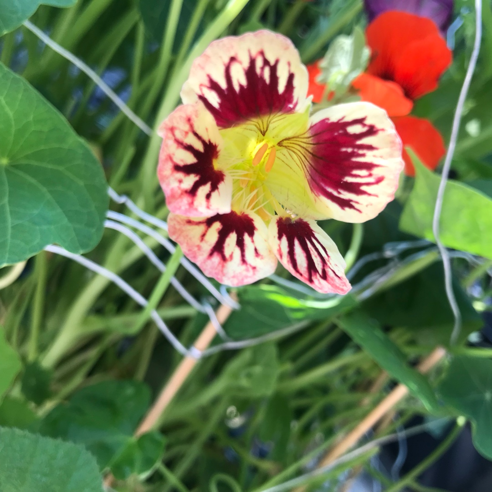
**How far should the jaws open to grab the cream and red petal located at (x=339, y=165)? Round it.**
3 cm

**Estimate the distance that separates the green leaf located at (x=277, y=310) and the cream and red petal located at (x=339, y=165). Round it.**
6 cm

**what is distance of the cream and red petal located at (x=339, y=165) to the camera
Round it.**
13 cm

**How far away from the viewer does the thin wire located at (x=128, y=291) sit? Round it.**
18 cm

